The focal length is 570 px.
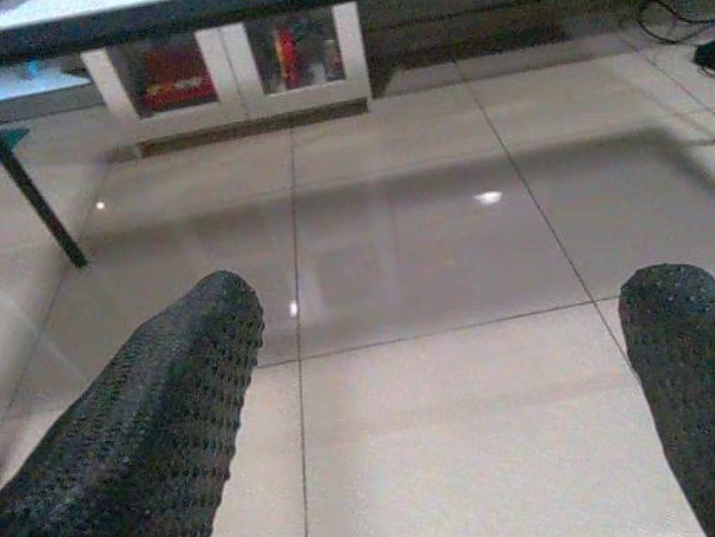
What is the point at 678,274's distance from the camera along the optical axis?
0.09m

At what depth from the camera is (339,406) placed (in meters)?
0.95

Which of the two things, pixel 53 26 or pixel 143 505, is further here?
pixel 53 26

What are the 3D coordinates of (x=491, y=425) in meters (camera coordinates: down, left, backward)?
(0.244, -0.208, -0.871)

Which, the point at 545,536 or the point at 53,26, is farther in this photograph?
the point at 545,536

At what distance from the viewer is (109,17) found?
1.326ft

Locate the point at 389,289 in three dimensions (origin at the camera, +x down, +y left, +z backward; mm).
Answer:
(41, -62, -1102)

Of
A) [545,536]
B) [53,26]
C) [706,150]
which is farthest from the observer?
[706,150]

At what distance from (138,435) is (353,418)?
89.3 cm

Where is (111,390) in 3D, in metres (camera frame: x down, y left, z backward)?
(0.014, 0.029, -0.069)

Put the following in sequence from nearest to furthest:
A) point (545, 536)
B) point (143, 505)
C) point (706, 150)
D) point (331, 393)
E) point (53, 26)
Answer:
point (143, 505) < point (53, 26) < point (545, 536) < point (331, 393) < point (706, 150)

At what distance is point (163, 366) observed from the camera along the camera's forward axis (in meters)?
0.07

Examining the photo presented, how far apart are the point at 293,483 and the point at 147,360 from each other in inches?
34.03

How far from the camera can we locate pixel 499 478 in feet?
2.67

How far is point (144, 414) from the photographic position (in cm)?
6.5

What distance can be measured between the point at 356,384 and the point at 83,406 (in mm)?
920

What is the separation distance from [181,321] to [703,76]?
1.70m

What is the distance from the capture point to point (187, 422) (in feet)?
0.24

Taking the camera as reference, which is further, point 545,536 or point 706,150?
point 706,150

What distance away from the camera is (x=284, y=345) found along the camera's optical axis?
105.8cm

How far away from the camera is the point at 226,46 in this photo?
4.640 ft

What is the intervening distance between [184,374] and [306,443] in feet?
2.90

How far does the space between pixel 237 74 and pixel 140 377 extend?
151.4 cm
